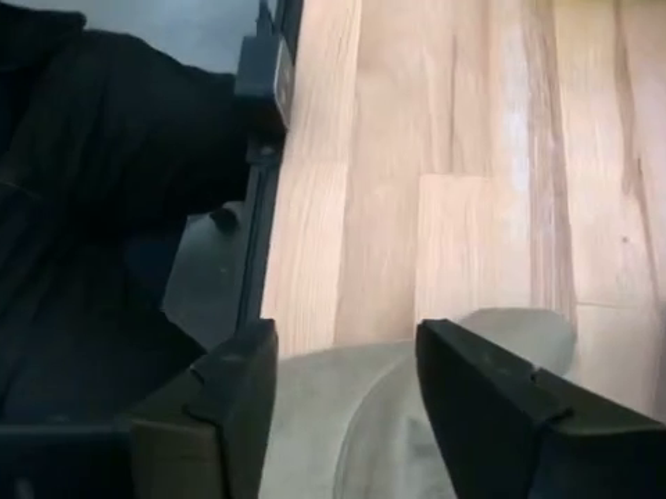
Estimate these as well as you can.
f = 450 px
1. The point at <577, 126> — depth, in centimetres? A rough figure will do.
29cm
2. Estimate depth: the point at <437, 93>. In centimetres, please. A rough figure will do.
29cm
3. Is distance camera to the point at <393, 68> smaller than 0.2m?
no
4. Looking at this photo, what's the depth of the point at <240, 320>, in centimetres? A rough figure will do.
26cm
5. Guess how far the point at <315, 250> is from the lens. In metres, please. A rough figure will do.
0.27m
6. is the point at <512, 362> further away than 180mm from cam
no
